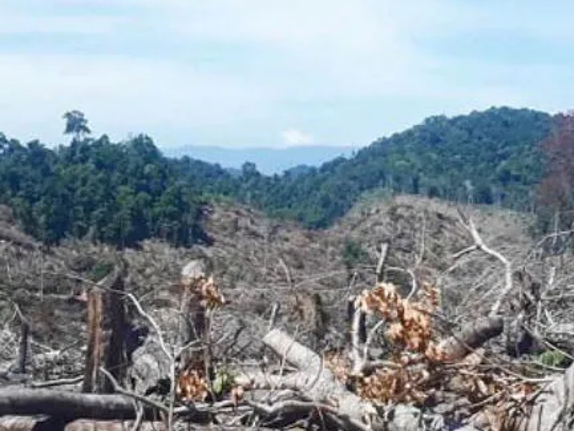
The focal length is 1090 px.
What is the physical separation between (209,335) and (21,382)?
6.41ft

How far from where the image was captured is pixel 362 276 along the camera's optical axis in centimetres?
906

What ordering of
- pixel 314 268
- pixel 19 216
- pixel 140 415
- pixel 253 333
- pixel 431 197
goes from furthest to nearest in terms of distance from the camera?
pixel 431 197 > pixel 19 216 > pixel 314 268 > pixel 253 333 > pixel 140 415

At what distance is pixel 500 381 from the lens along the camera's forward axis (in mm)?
5316

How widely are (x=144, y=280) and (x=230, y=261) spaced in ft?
17.6

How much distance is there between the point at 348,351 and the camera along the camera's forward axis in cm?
611

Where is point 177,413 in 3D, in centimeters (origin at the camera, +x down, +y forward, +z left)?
(100, 555, 55)

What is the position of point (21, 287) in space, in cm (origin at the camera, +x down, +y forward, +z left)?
(108, 1651, 393)

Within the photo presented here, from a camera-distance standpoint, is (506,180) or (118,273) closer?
(118,273)

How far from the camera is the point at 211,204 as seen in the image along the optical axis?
1275 inches

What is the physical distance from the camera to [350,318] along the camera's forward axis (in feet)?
23.0

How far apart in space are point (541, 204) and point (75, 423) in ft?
57.1

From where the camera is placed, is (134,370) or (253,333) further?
(253,333)

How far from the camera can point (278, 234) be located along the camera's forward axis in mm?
30257

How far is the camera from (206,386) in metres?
5.51

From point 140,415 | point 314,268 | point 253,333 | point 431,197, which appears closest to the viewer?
point 140,415

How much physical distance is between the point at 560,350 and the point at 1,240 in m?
22.0

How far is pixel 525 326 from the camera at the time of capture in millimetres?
5962

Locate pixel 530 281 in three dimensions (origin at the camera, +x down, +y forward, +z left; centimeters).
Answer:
(39, 648, -146)

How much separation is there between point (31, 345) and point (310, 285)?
225 cm

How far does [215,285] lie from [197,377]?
581 millimetres

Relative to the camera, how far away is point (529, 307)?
6.44 metres

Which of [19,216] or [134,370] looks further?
[19,216]
